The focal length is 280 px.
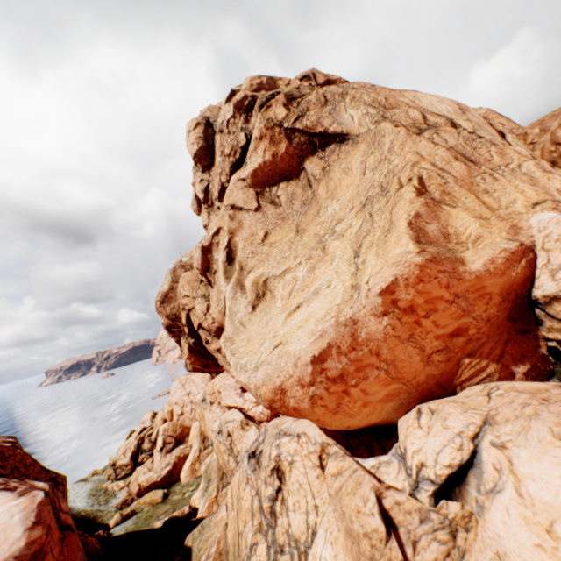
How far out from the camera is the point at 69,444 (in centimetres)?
6091

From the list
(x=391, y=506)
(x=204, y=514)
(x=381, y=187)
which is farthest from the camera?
(x=204, y=514)

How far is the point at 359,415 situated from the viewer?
949 cm

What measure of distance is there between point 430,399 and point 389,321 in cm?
358

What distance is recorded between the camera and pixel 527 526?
5797mm

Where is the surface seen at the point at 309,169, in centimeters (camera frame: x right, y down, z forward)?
(174, -658, 1664)

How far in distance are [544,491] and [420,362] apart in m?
4.22

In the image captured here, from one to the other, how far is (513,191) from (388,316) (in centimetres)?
794

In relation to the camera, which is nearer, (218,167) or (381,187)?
(381,187)

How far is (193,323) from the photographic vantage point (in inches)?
787

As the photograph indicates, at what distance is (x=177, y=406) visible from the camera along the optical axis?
44188 mm

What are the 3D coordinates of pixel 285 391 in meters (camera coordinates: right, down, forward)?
(0.15, 3.52, 8.91)

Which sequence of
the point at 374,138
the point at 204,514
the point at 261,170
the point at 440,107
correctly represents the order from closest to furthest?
1. the point at 374,138
2. the point at 261,170
3. the point at 440,107
4. the point at 204,514

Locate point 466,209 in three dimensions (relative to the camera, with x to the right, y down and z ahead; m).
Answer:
(7.15, -2.74, 10.77)

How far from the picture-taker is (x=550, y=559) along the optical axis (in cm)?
527

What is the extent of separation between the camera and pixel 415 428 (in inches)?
348

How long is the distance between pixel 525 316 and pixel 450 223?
427 cm

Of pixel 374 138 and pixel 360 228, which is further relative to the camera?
pixel 374 138

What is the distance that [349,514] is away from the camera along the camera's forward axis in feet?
27.5

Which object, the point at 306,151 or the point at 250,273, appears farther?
the point at 306,151

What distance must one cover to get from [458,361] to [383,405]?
3039 mm

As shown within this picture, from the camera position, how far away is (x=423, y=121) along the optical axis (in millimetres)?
15797

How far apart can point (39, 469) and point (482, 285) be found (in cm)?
2615
